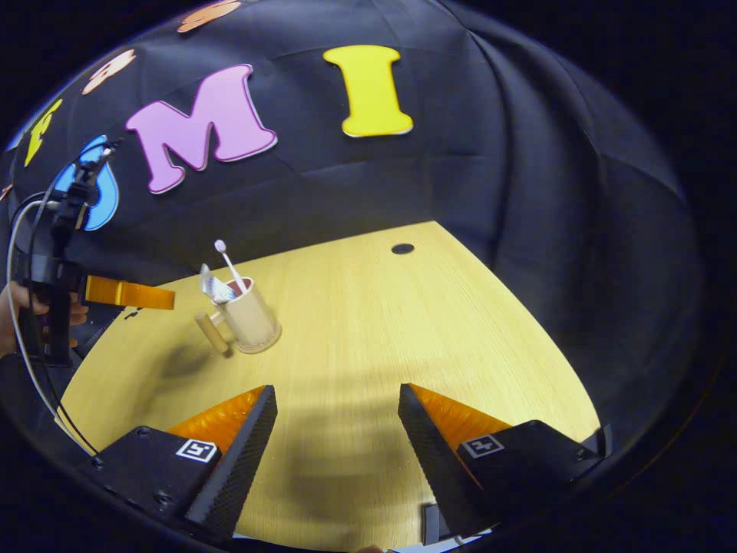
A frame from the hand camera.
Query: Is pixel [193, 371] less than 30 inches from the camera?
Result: yes
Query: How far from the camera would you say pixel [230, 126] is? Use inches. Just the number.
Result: 15.7
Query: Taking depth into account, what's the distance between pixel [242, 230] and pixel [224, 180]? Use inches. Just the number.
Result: 6.7
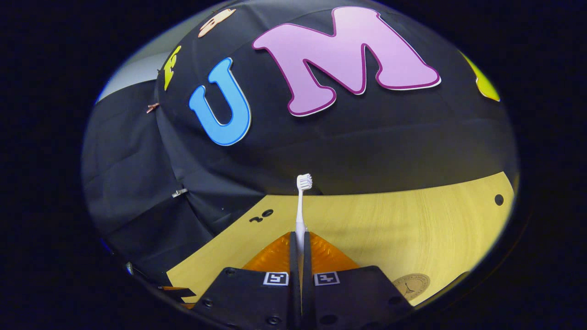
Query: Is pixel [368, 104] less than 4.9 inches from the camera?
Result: no
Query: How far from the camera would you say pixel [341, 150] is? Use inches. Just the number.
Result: 14.3
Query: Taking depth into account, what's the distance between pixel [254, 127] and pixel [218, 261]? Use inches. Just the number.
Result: 20.0
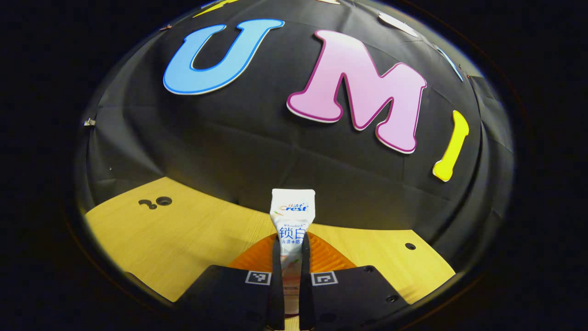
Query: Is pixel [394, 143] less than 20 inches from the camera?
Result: yes
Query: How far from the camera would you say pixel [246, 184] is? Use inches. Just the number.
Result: 14.6
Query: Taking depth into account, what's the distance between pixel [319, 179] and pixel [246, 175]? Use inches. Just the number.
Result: 7.1
